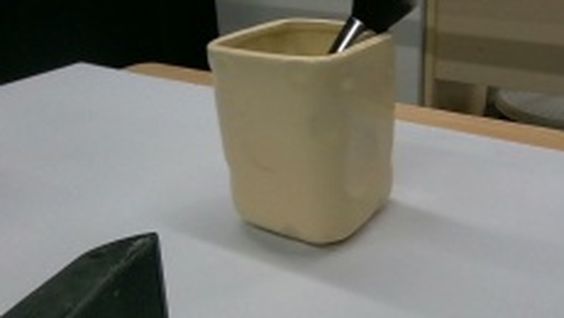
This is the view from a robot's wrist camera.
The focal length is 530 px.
For grasp planning: is the width of the cup more than 6 centimetres? -> Yes.
Imagine sliding the cup at pixel (303,99) to where the brush handle at pixel (355,30) is: how far left/right, up/down and forward/back does it go, by the camera's axes? -> 2.4 centimetres to the right / 4.4 centimetres up / 3.2 centimetres forward.
